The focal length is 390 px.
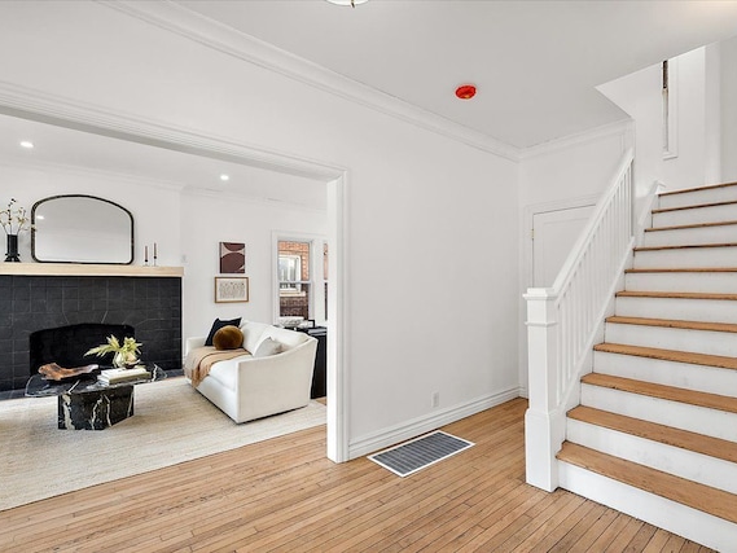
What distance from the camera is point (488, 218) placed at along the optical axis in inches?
149

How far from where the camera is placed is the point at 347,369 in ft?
8.86

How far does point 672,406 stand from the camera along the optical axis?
2187 mm

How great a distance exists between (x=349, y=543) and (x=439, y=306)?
1.91 metres

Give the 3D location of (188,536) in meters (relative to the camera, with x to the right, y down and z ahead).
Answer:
(-0.90, 1.31, 1.98)

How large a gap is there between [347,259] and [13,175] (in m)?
4.59

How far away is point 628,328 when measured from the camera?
8.96ft

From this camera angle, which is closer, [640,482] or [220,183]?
[640,482]

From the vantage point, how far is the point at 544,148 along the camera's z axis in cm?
386

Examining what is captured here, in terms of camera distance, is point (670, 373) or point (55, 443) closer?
point (670, 373)

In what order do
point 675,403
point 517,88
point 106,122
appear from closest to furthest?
1. point 106,122
2. point 675,403
3. point 517,88

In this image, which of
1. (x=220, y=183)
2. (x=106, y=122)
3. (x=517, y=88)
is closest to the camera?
(x=106, y=122)

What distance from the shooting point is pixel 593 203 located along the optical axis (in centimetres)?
356

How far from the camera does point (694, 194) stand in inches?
134

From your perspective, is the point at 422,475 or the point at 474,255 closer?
the point at 422,475

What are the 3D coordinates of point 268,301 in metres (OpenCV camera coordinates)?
(-1.69, 0.42, 6.68)

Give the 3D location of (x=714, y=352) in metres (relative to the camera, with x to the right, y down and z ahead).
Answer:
(2.14, 0.47, 2.35)

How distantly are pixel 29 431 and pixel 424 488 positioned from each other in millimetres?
3352

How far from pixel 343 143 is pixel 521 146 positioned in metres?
2.19

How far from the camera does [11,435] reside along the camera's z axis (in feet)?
10.7

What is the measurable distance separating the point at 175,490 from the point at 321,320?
16.2 ft

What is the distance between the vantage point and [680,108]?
415cm

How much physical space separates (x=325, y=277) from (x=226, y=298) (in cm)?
184
